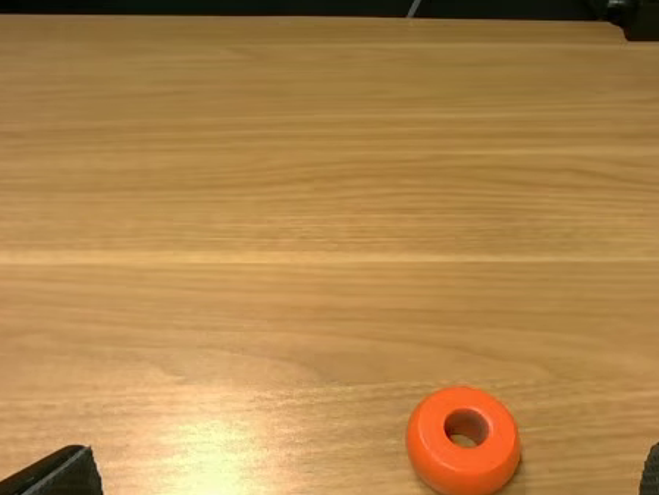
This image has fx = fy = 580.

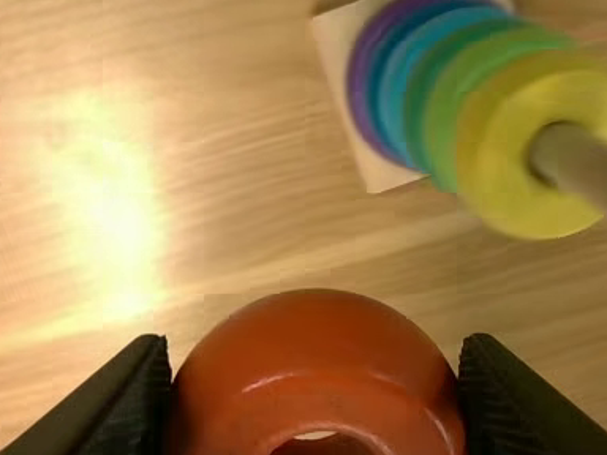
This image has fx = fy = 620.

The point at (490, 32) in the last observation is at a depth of 17.7 centimeters.
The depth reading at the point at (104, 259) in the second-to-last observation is 31.5 centimeters.
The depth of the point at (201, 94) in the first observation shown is 45.6 centimeters.
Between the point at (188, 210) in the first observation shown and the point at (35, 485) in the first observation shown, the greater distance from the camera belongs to the point at (188, 210) in the first observation shown.
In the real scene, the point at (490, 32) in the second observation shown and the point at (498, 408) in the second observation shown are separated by 12.9 centimeters, point to point.
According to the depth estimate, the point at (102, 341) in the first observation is 27.2 centimeters from the camera.
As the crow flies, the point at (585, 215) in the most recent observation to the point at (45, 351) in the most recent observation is 26.9 centimeters.
